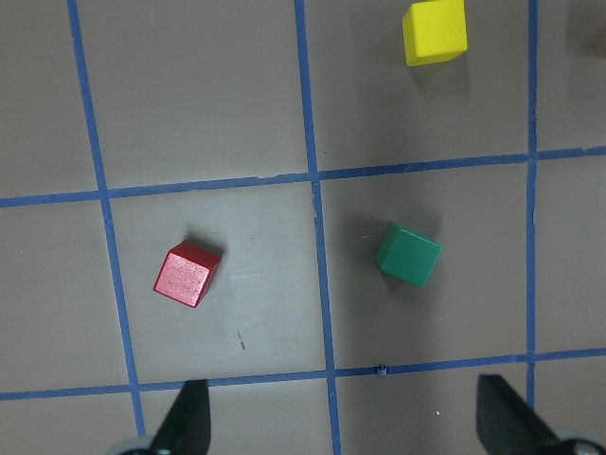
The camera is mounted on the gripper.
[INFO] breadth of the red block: 2.1 inches
